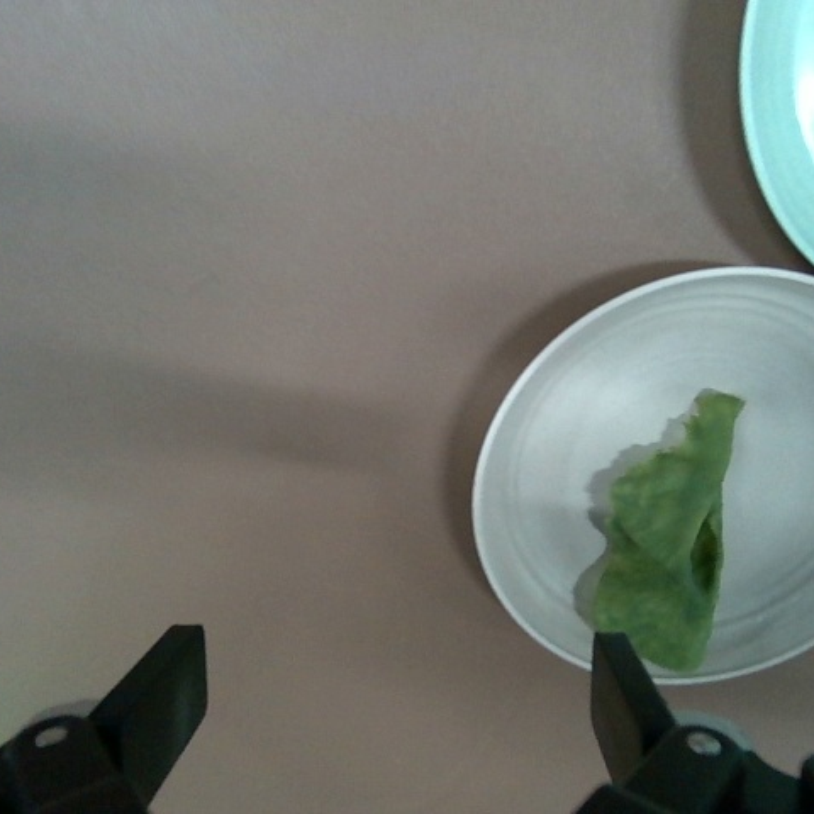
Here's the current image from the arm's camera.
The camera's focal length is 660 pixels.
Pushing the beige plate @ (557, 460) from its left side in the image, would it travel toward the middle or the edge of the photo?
the edge
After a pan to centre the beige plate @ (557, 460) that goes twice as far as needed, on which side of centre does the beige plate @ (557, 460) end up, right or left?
left
